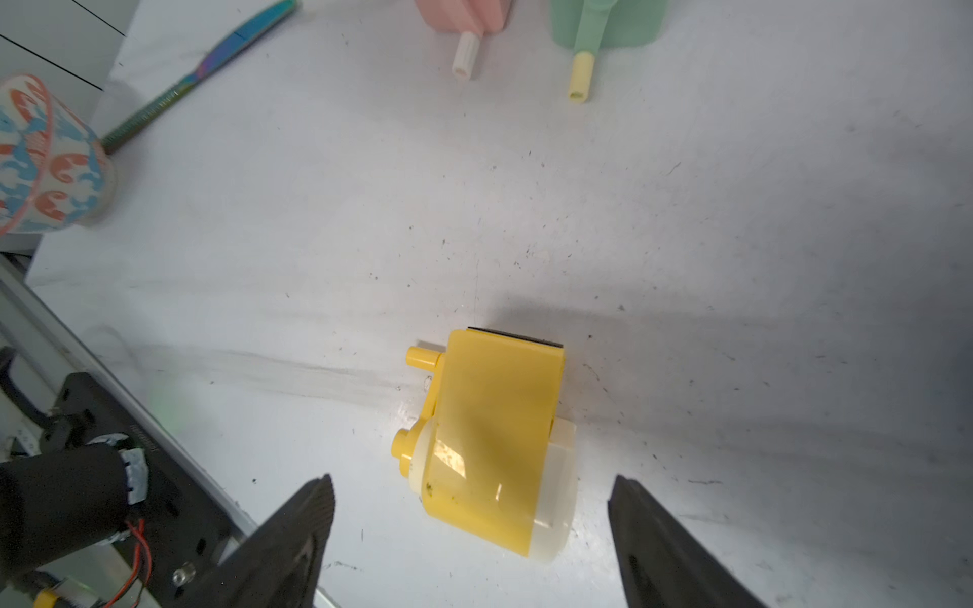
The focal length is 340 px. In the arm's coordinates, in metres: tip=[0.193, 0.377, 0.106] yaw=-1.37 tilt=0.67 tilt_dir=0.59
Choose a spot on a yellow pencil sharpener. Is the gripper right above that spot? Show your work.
Yellow pencil sharpener: at (484, 452)
Where the gripper would land: (506, 456)
Error right in the image ~ -0.008 m
Error up in the image ~ 0.000 m
Image right, in the arm's axes = (cos(yaw), sin(yaw)) = (cos(-1.37), sin(-1.37)) = (0.199, -0.980)
Image up, in the arm's axes = (-sin(yaw), cos(yaw)) = (0.980, 0.199)
Move = error right * image right + error up * image up = -0.008 * (0.199, -0.980) + 0.000 * (0.980, 0.199) = (-0.002, 0.008) m
Goal = tip + move = (0.193, 0.377) + (-0.002, 0.008) = (0.191, 0.385) m
Distance to move = sqrt((-0.002)**2 + 0.008**2) = 0.008 m
Lined up (within 0.02 m)? 0.008 < 0.02, so yes
